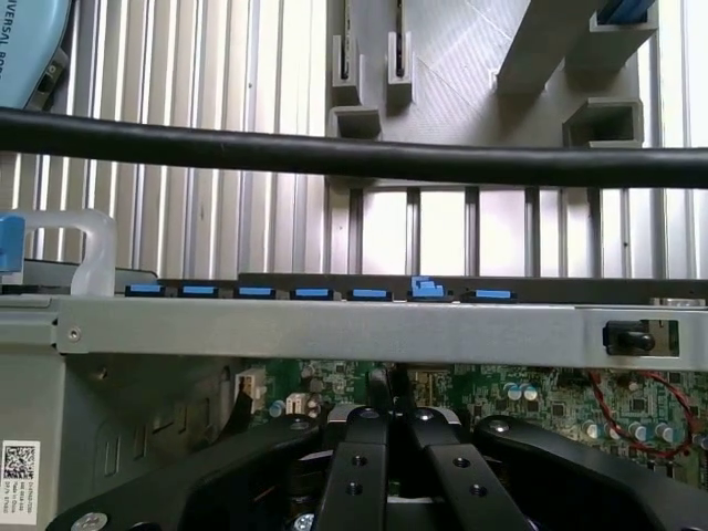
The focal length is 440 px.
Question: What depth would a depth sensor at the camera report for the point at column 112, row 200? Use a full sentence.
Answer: The point at column 112, row 200 lies at roughly 31.9 cm from the camera.

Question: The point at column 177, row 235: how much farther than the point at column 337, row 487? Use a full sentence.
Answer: The difference in camera distance, the point at column 177, row 235 minus the point at column 337, row 487, is 23.4 cm.

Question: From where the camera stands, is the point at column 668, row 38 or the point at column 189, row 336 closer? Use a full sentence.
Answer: Checking the point at column 668, row 38 against the point at column 189, row 336, the one with less depth is the point at column 189, row 336.

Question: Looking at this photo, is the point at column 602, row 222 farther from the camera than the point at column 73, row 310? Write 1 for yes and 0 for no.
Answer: 1

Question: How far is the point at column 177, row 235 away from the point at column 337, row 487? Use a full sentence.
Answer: The point at column 337, row 487 lies at a distance from the point at column 177, row 235 of about 27.3 cm.

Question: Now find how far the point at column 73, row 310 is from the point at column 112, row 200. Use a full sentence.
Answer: The distance from the point at column 112, row 200 to the point at column 73, row 310 is 21.8 cm.

